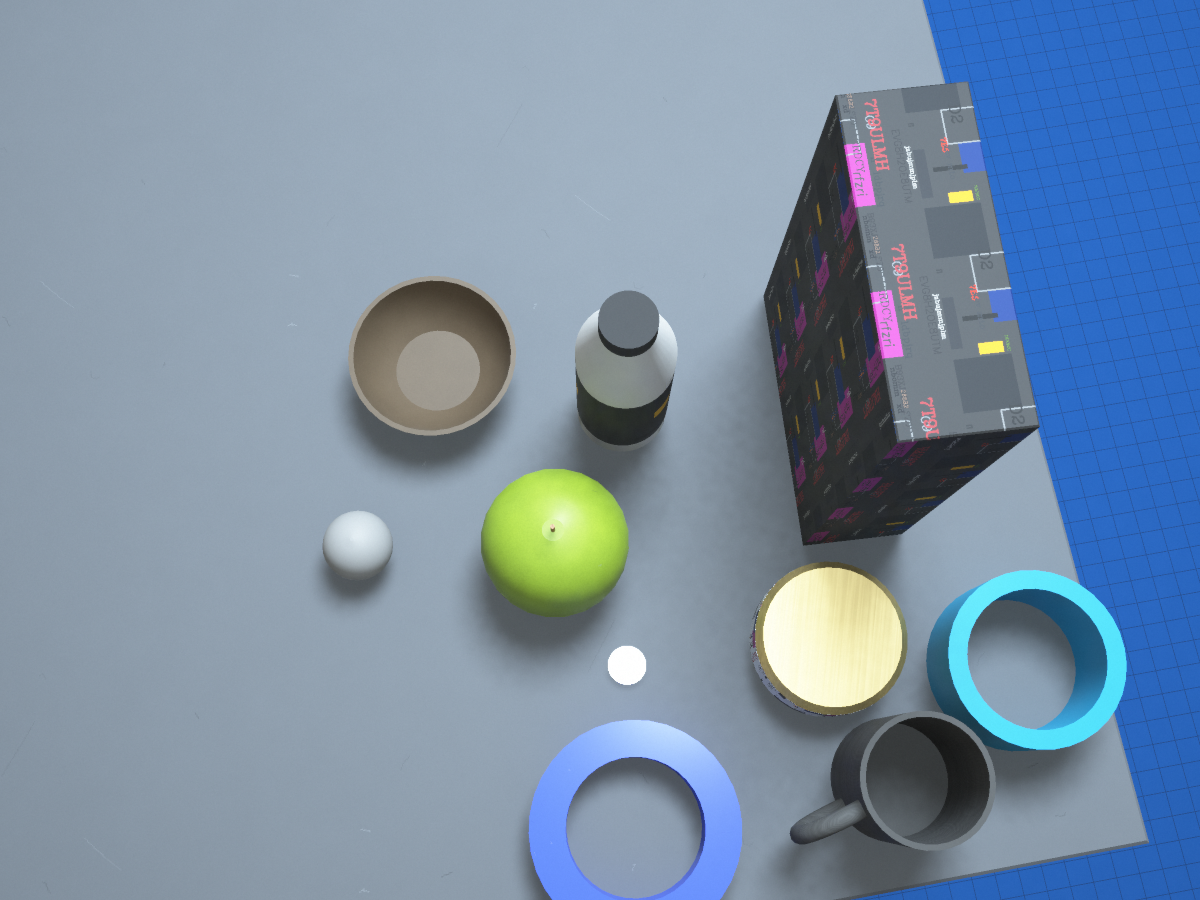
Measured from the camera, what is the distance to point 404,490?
0.773m

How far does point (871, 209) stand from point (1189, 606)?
4.469 feet

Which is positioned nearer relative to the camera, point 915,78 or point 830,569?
point 830,569

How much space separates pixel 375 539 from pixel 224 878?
204 mm

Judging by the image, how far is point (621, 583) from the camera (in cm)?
76.0

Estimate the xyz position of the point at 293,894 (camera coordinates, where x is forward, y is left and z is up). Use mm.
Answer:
(717, 169, -246)

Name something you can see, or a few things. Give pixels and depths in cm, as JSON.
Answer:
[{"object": "box", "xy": [894, 317], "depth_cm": 54.1}]

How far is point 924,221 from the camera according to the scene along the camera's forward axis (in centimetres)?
55.1

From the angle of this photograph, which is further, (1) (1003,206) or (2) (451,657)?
(1) (1003,206)

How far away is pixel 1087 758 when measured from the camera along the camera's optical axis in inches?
29.03

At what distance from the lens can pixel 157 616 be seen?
754mm

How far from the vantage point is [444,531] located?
2.516ft

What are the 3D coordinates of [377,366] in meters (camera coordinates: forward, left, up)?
(0.778, 0.133, 0.050)

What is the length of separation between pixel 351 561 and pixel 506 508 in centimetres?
9.7

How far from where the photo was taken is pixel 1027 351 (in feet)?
5.868

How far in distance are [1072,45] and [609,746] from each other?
1.568 m

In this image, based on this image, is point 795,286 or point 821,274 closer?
point 821,274

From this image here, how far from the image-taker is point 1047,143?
1.865 metres
